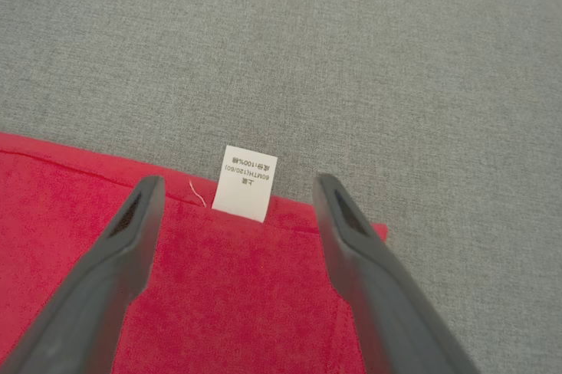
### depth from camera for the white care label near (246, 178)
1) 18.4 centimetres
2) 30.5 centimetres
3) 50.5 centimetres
1) 18.4 centimetres

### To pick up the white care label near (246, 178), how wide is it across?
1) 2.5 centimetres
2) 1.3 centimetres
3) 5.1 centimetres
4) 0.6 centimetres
1) 2.5 centimetres

